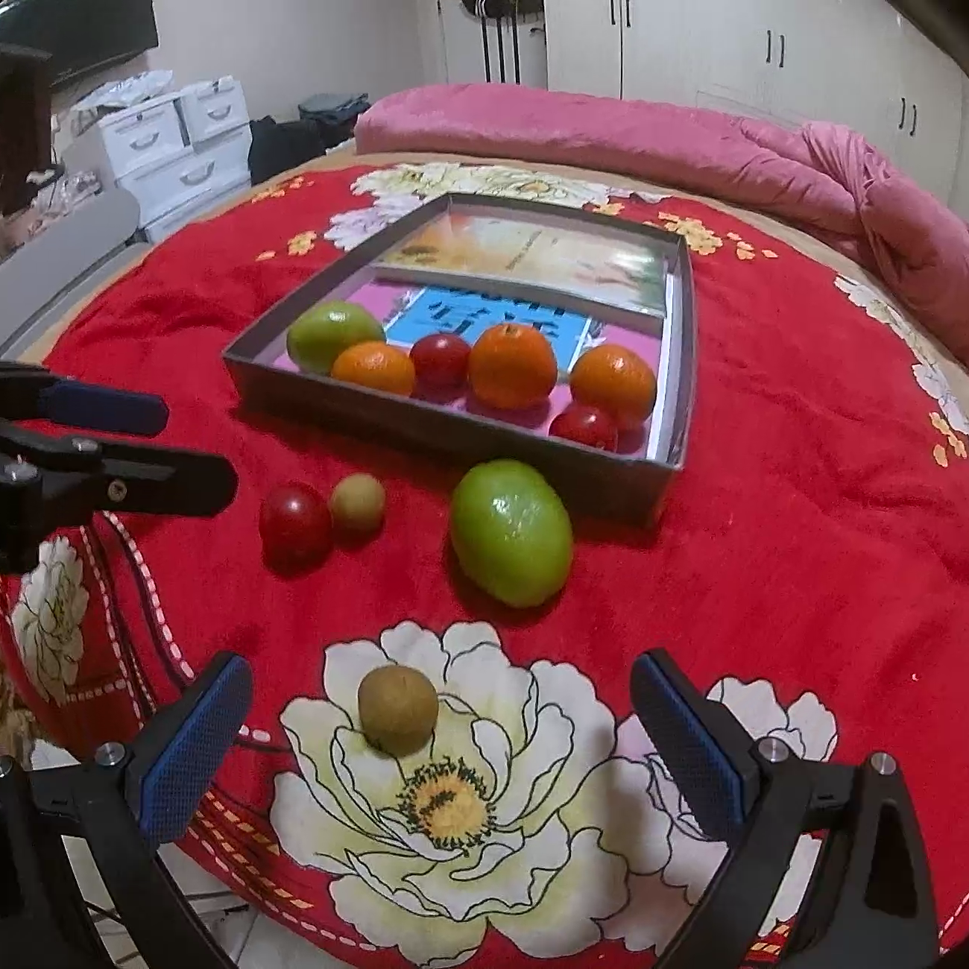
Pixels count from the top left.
**If a horizontal line swept up the image from its bottom edge, which would it touch first, the brown round fruit at 396,707 or the green fruit at 511,531?**
the brown round fruit

**Asked which side of the green fruit at 511,531 the red fruit at 296,525 is on, which answer would be a lie, left or right?**
right

